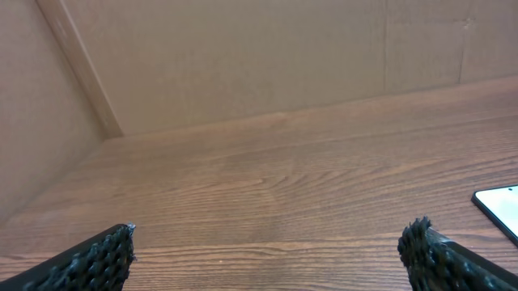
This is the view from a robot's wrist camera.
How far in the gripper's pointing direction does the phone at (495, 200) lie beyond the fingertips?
Something like 15.4 centimeters.
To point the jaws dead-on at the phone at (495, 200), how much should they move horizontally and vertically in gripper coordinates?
You'd move 25.2 centimeters right and 10.2 centimeters down.
